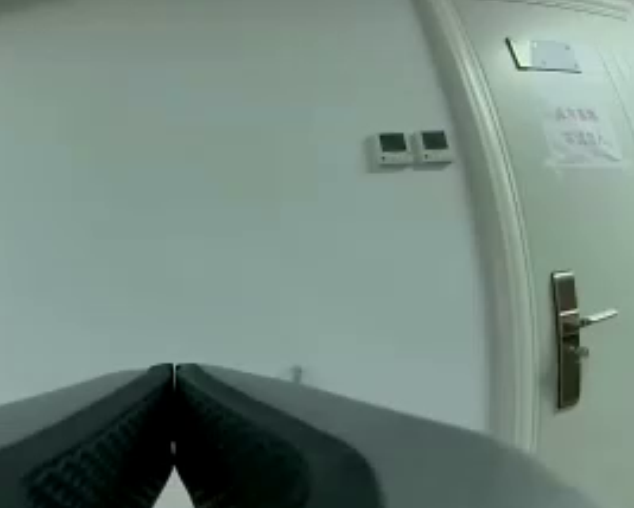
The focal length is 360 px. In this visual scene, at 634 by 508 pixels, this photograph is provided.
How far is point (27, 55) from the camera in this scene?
2.640 ft

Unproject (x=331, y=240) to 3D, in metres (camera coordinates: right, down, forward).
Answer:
(0.035, -0.031, 0.912)

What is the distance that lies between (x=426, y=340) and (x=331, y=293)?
262mm

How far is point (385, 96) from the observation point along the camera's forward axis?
1.00m

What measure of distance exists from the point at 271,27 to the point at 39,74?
30.93 inches

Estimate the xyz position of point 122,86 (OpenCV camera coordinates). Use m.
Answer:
(-0.544, -0.487, 0.860)

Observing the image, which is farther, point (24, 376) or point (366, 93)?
point (366, 93)

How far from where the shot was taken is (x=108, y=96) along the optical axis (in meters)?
0.85

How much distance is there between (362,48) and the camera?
101.8cm

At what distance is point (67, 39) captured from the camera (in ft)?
2.76

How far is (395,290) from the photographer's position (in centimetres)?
92.8

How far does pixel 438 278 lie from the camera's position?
955 mm

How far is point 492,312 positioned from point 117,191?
3.348ft

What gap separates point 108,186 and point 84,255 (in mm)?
197

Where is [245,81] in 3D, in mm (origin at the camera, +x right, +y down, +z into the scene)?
(-177, -483, 932)

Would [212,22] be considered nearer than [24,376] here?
No

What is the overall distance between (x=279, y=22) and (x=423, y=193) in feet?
2.17

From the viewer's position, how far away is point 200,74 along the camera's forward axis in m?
0.91

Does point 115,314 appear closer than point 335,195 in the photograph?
Yes

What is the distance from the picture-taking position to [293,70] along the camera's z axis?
964mm

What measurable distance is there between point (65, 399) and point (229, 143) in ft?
2.96
